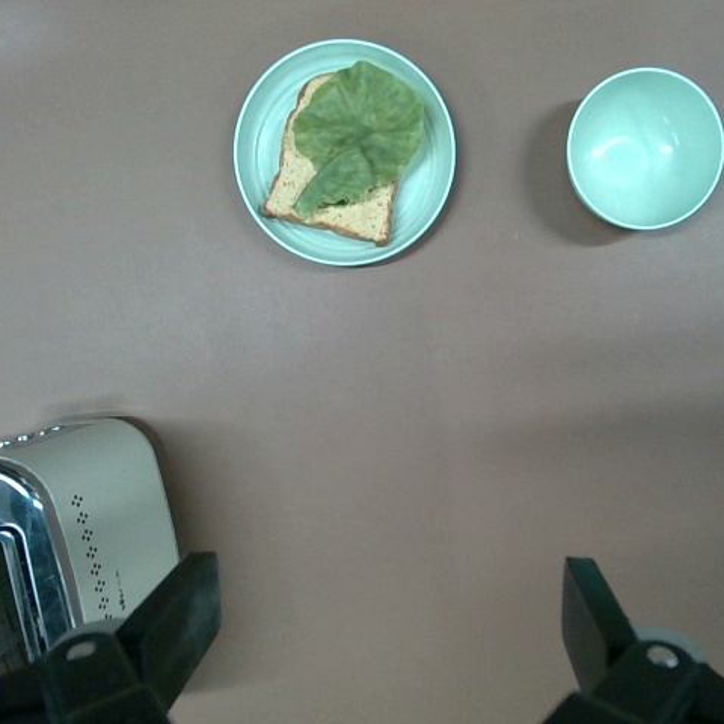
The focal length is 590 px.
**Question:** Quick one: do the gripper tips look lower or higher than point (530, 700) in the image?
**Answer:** Higher

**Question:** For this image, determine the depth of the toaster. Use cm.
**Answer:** 39.7cm

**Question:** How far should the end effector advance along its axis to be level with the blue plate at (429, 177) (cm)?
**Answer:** 39.1cm

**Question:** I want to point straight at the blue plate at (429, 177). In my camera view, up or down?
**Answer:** Up

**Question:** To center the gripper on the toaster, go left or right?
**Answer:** Left

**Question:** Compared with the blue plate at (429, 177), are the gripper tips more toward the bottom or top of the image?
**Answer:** Bottom

